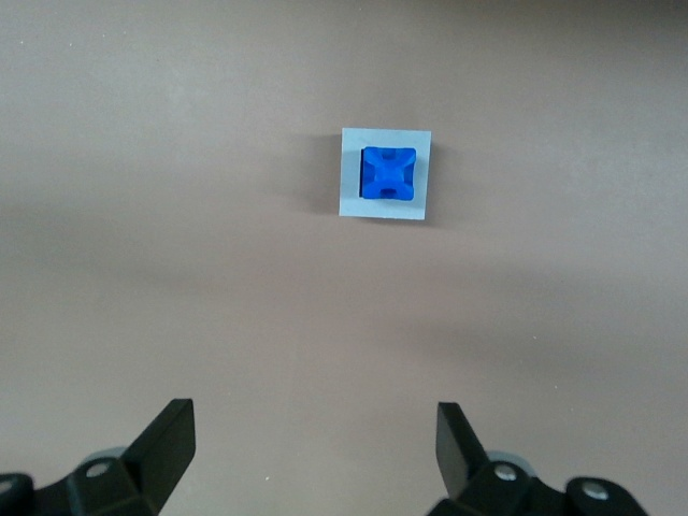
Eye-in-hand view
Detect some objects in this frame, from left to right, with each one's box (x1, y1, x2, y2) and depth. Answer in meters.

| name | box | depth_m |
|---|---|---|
| blue plastic block | [339, 128, 431, 220] | 0.440 |
| blue plastic block | [360, 146, 416, 201] | 0.363 |

